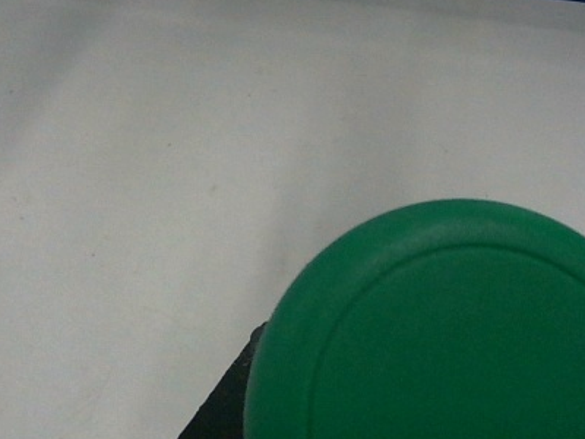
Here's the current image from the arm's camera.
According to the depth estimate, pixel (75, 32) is 42 centimetres from the camera.
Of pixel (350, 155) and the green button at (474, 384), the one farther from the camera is pixel (350, 155).
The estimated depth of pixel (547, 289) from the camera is 6 centimetres.
